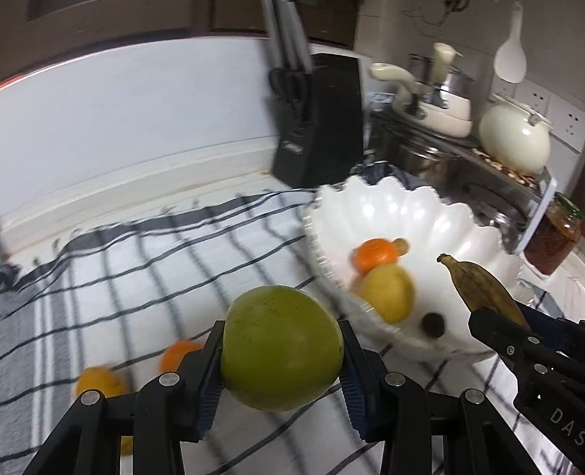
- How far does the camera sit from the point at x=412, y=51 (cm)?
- 51.5 cm.
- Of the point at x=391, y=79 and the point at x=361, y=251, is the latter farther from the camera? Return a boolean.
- False
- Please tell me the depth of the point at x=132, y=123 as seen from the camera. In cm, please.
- 33.1 cm.
